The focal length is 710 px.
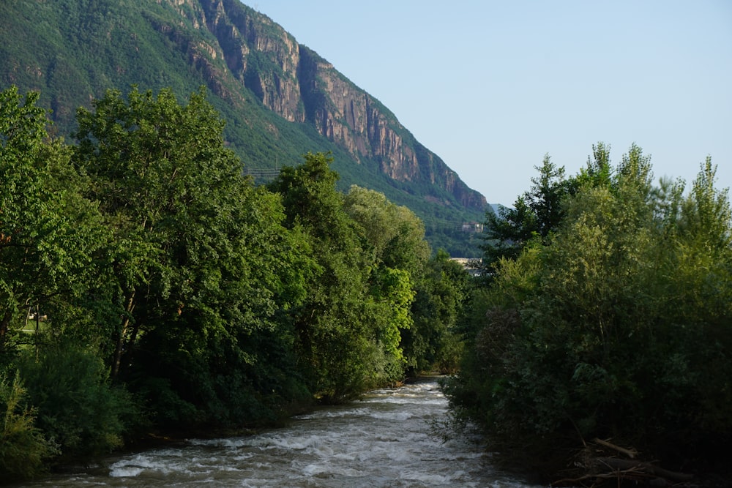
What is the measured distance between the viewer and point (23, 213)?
66.4ft

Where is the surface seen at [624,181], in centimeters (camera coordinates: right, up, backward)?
(1030, 251, -2822)

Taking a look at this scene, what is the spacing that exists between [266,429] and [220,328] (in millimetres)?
7244

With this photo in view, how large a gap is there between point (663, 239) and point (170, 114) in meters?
18.4

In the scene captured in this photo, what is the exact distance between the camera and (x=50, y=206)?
869 inches

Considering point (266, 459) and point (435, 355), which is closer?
point (266, 459)

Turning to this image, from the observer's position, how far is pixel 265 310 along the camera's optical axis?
29.1 m

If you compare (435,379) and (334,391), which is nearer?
(334,391)

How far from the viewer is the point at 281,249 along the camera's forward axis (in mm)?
34031

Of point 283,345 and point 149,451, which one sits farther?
point 283,345

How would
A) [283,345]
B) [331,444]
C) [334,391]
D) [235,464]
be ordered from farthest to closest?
[334,391], [283,345], [331,444], [235,464]

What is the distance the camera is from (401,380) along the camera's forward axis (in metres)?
58.5

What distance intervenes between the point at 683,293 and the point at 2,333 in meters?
21.0

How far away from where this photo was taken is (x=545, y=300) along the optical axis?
69.4ft

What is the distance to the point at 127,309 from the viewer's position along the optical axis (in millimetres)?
27062

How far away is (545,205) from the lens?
1811 inches

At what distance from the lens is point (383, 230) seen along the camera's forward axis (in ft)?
227

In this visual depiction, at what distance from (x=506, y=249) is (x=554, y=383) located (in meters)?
26.0

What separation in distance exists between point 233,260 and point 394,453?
983 cm

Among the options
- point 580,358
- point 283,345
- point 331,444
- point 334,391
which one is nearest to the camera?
point 580,358

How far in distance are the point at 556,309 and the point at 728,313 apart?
14.8 ft

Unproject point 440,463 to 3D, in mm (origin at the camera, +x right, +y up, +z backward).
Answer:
(2648, -7826, -25203)

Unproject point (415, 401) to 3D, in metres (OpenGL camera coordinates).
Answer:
(3.15, -10.03, -45.06)
